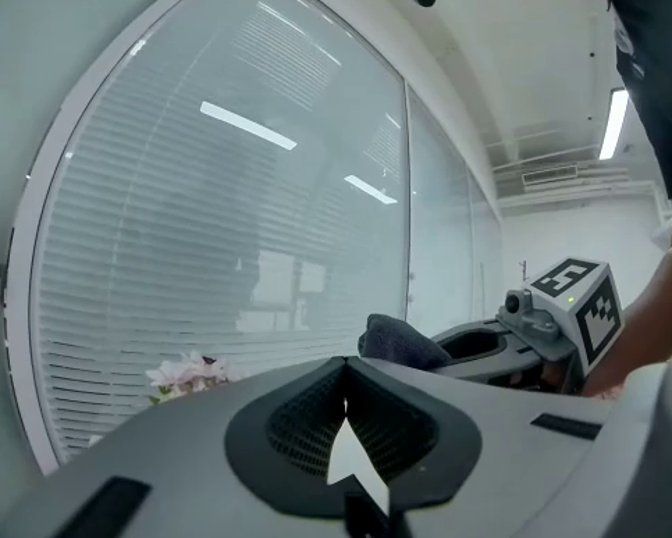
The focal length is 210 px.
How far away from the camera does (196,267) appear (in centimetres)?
37.8

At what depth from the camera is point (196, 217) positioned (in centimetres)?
37.5

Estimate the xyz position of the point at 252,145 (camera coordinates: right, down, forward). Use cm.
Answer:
(-20.3, -29.5, 44.0)

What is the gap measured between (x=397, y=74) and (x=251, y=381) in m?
1.48

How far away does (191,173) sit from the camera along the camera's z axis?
14.19 inches

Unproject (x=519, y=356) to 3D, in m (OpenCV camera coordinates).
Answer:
(0.135, 0.068, 0.121)

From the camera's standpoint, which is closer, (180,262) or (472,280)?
(180,262)

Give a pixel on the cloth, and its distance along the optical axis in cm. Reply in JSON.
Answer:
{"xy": [398, 339], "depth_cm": 14.6}

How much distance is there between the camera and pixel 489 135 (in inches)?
85.43

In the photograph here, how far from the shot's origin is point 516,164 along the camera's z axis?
2309mm

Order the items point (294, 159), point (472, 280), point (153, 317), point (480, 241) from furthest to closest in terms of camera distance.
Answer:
1. point (480, 241)
2. point (472, 280)
3. point (294, 159)
4. point (153, 317)

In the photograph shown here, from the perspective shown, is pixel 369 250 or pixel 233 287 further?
pixel 369 250

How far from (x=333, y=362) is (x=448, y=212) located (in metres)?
1.36

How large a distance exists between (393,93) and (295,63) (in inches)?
23.83

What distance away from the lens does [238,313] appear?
432 mm

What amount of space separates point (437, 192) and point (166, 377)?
1327mm

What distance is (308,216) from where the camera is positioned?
545 mm

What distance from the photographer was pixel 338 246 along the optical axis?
2.010ft
